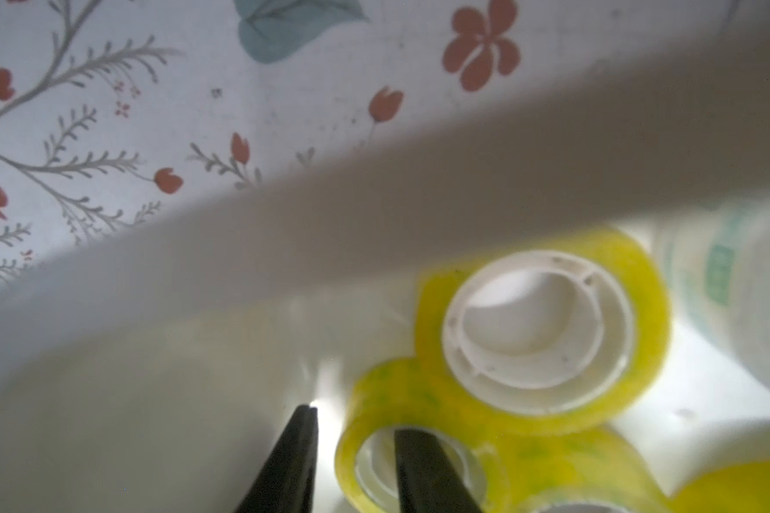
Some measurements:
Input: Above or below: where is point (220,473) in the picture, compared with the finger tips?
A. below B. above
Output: A
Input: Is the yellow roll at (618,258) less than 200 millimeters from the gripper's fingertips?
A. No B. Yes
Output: B
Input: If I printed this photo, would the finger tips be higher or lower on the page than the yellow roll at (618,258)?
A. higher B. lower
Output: B
